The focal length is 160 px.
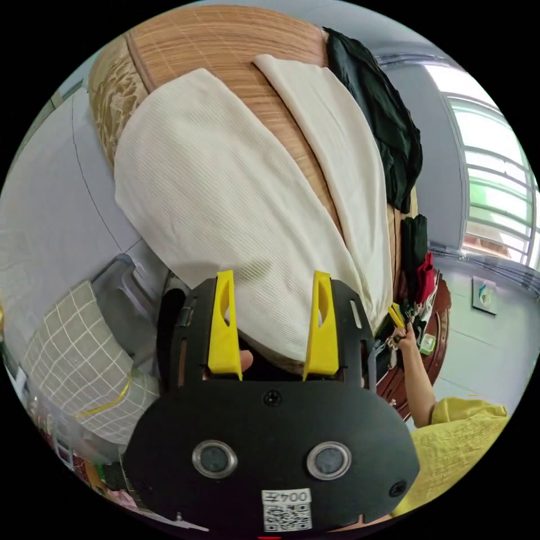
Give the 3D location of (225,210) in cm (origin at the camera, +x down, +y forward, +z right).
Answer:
(-7.5, 16.8, -5.4)

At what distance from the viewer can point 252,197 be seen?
0.600 feet

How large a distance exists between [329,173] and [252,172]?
0.529 feet

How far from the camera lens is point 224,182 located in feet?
0.520

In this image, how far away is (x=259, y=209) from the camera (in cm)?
19.2

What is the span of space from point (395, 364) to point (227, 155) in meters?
1.202

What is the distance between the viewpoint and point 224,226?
173 millimetres

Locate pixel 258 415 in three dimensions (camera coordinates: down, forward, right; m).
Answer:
(0.047, 0.041, -0.005)

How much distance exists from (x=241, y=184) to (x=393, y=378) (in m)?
1.421

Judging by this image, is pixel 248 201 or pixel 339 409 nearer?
pixel 339 409

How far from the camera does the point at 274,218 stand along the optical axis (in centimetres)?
20.7

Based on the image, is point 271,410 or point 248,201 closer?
point 271,410

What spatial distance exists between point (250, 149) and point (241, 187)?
0.055 meters

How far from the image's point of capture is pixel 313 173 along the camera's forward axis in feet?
0.785

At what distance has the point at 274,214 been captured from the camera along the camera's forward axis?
20.6 centimetres

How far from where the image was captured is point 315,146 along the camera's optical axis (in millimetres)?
217

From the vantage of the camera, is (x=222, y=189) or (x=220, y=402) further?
(x=222, y=189)

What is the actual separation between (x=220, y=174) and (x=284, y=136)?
0.137 meters

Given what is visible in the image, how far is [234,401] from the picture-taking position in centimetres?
4.4

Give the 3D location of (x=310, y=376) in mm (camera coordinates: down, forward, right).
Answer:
(45, 61, 17)

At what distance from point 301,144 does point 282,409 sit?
0.322 meters
